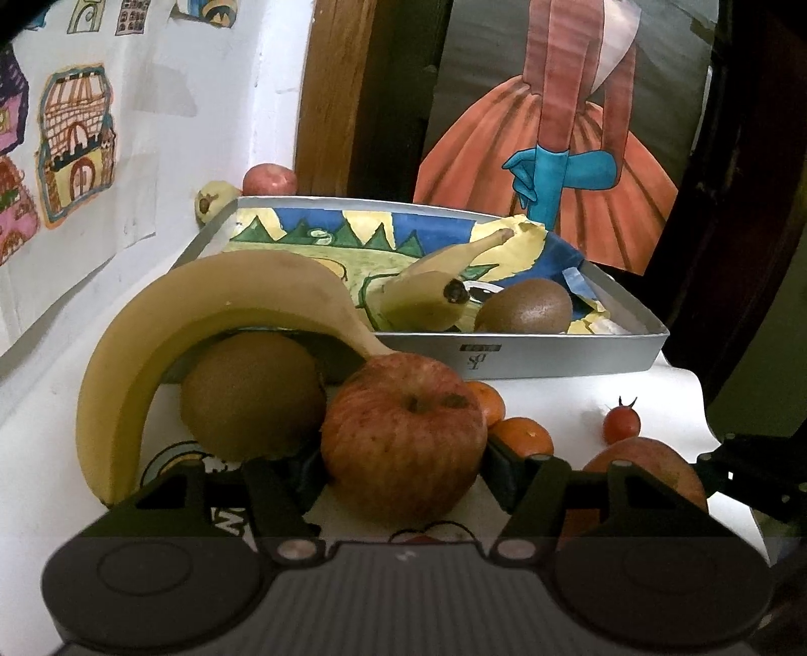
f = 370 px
Who is nearer to the camera, the grey tray or the kiwi seen at (253, 395)? kiwi
Looking at the apple seen at (404, 431), how wide is it? I need it in cm. Round it. Number only. 5
When you look at this picture and think about how far things are from the camera, which would you say is nearer, the curved banana seen at (208, 297) or the apple seen at (404, 431)? apple
